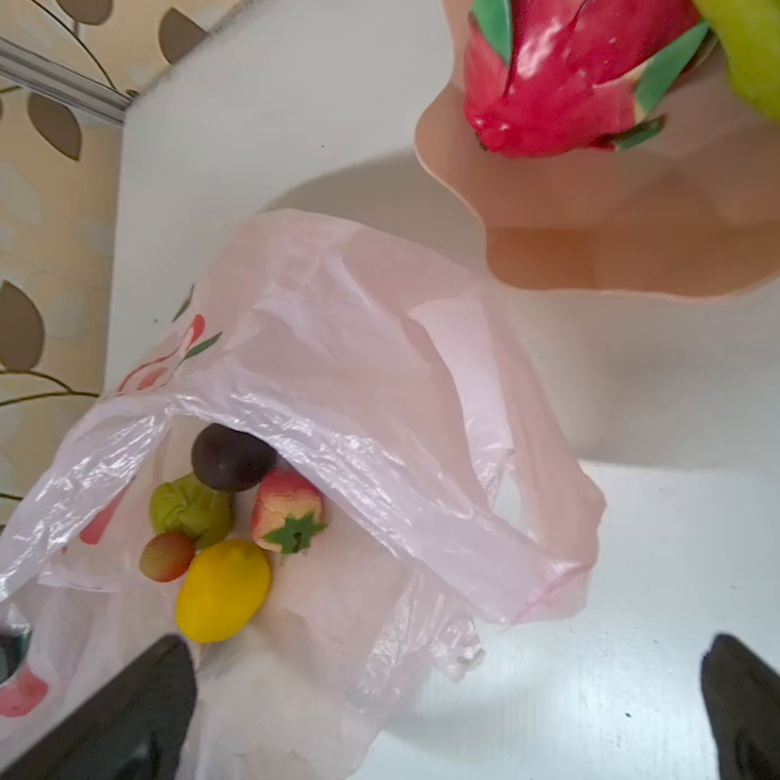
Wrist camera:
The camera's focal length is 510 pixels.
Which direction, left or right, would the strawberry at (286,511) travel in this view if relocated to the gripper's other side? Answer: right
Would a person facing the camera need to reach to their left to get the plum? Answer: no
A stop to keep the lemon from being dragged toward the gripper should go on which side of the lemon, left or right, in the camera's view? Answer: right
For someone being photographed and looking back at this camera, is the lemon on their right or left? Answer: right
